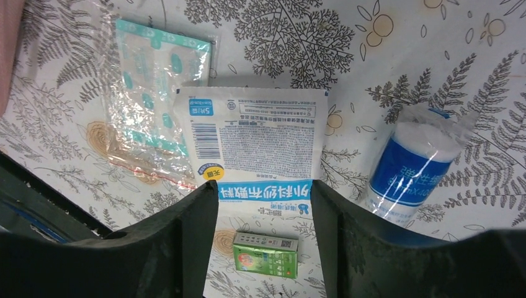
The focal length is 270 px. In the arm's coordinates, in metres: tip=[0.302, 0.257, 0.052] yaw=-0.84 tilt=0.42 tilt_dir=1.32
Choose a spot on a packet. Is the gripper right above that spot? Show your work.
Packet: pixel (252, 131)
Going straight down, the gripper lands at: (276, 154)
Error right in the picture ~ -0.016 m
Error up in the picture ~ 0.015 m
Picture right, in the arm's axes = (cos(yaw), sin(yaw)) = (cos(-0.84), sin(-0.84)) = (0.667, -0.745)
Picture up, in the arm's axes = (-sin(yaw), cos(yaw)) = (0.745, 0.667)
Move = error right * picture right + error up * picture up = -0.016 * (0.667, -0.745) + 0.015 * (0.745, 0.667) = (0.001, 0.022) m
New position = tip + move = (0.302, 0.257) + (0.001, 0.022) = (0.303, 0.279) m
Length of the move = sqrt(0.001**2 + 0.022**2) = 0.022 m
Lined up (within 0.02 m)? 0.022 >= 0.02, so no
